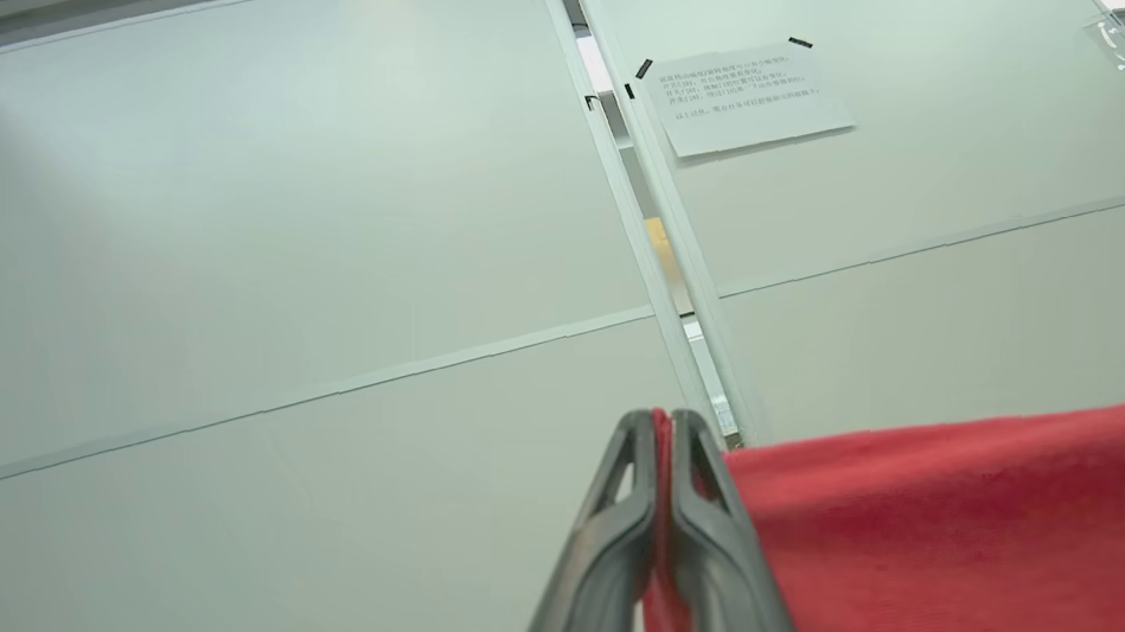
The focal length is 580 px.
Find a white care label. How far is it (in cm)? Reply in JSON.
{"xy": [745, 97], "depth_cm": 97.0}
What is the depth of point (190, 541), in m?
0.67
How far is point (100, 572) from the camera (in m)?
0.65
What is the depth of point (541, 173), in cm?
88.3
